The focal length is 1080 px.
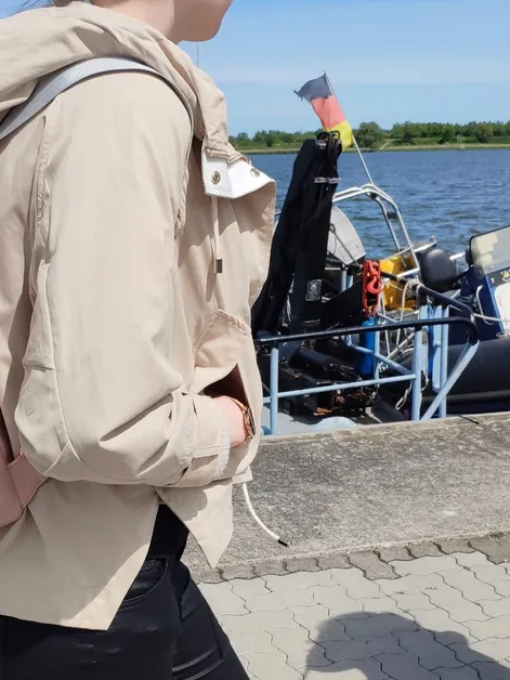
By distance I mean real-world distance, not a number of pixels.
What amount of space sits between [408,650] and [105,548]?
8.15ft

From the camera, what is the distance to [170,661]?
1501 mm

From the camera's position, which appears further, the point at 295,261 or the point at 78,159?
the point at 295,261

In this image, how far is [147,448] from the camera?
4.14 ft

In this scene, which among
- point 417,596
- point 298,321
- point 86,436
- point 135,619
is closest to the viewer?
point 86,436

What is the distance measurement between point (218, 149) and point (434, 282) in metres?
8.05

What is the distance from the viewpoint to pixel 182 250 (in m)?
1.48

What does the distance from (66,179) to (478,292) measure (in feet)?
27.5

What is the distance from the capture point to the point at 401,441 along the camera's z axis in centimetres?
584

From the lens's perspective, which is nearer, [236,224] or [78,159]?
[78,159]

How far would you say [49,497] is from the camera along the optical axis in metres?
1.40

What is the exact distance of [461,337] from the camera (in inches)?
419

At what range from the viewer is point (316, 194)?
29.6ft

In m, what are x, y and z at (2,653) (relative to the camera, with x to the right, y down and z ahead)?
(-0.34, 0.43, 1.42)

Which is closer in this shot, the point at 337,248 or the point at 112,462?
the point at 112,462

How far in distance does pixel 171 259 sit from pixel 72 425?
233mm

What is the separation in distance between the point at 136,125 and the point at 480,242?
27.1ft

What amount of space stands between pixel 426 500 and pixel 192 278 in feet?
12.1

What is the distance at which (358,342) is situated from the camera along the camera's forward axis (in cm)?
985

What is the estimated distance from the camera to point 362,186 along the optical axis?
35.8 feet

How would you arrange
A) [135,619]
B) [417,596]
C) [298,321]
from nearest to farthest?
[135,619], [417,596], [298,321]

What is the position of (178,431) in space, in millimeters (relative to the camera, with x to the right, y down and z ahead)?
(-94, 112, 1307)

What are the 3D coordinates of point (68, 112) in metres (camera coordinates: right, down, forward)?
(-0.22, -0.27, 1.28)
